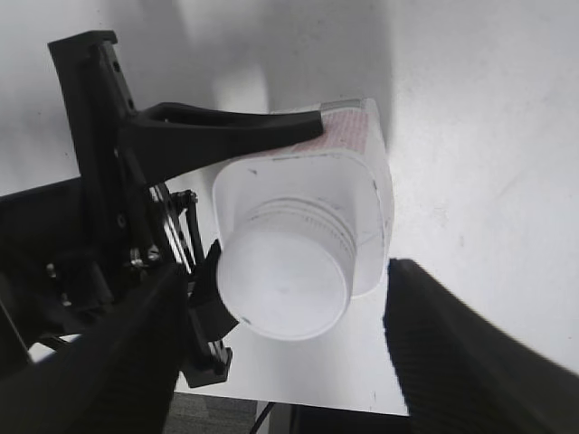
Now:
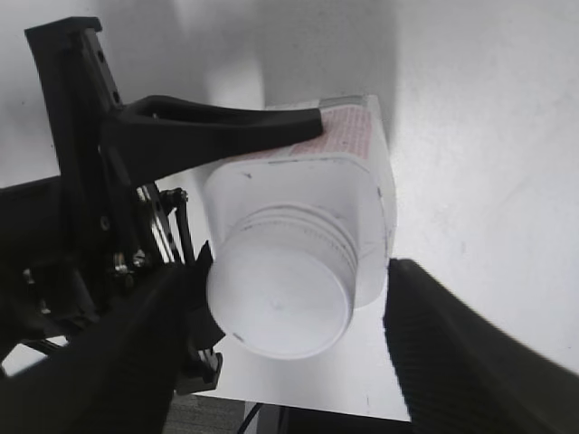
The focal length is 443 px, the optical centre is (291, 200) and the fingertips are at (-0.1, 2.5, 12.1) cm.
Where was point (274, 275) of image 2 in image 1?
[279, 260]
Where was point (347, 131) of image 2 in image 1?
[345, 130]
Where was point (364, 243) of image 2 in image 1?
[361, 232]
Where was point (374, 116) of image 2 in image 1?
[372, 117]
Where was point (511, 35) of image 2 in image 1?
[503, 35]
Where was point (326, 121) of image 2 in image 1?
[326, 123]
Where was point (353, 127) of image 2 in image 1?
[351, 127]
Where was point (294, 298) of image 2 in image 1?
[297, 281]
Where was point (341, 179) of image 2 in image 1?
[339, 173]
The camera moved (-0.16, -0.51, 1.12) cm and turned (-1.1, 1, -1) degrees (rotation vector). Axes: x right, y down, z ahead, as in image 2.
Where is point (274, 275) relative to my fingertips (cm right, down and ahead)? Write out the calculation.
Same point in image 1: (279, 260)
Lens distortion: small
Corrected for the turn = (279, 260) rotated by (1.1, -1, 1) degrees = (270, 251)
Disparity in y = 251 - 275 = -24 px
Pixels from centre = 251 - 200 = 51 px
Depth = (focal length * move down - pixels from centre * move ahead) / disparity = (443 * (-0.51) - 51 * 1.12) / (-24) = (-225.93 - 57.12) / (-24) = -283.05 / (-24) = 11.8 cm
Right of the camera = (x - centre x) * depth / focal length = (274 - 291) * 11.8 / 443 = -0.5 cm
Down from the camera = (y - centre y) * depth / focal length = (275 - 200) * 11.8 / 443 = 2.0 cm
Offset = (right, down, depth) - fingertips = (-0.5, 2.0, 11.8) - (-0.1, 2.5, 12.1) = (-0.4, -0.5, -0.3) cm
Between the fingers? yes
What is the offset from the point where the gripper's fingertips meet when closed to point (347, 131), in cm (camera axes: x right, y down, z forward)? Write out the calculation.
Same point in image 1: (345, 130)
Lens distortion: small
Corrected for the turn = (345, 130) rotated by (1.1, -1, 1) degrees = (339, 122)
Disparity in y = 122 - 131 = -9 px, too small to triangulate
Estimated depth: about 16.5 cm
Right of the camera = (x - centre x) * depth / focal length = (347 - 291) * 16.5 / 443 = 2.1 cm
Down from the camera = (y - centre y) * depth / focal length = (131 - 200) * 16.5 / 443 = -2.6 cm
Offset = (right, down, depth) - fingertips = (2.1, -2.6, 16.5) - (-0.1, 2.5, 12.1) = (2.2, -5.1, 4.4) cm
Between the fingers? no
